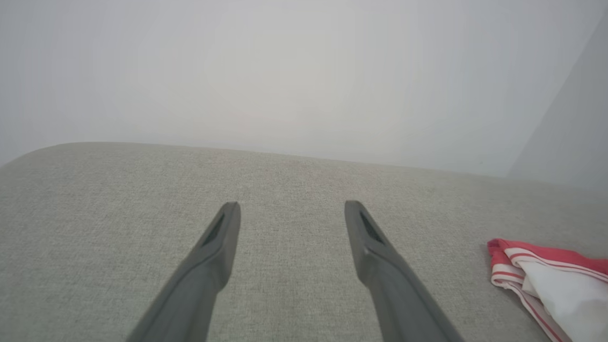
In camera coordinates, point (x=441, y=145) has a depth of 63.8 centimetres.
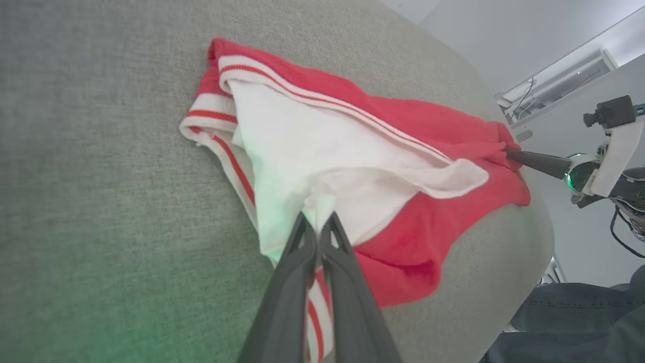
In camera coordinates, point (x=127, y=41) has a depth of 13.4 centimetres.
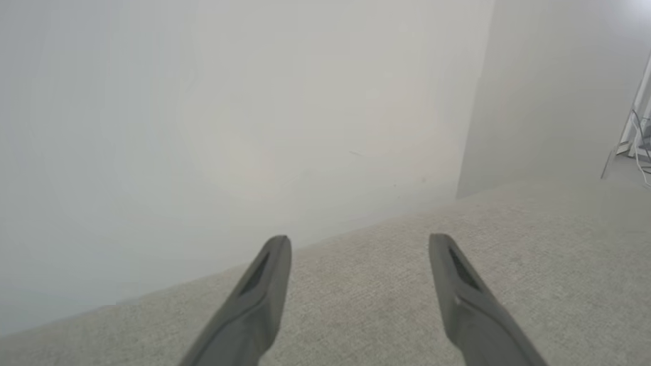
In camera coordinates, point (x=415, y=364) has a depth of 17.2 centimetres.
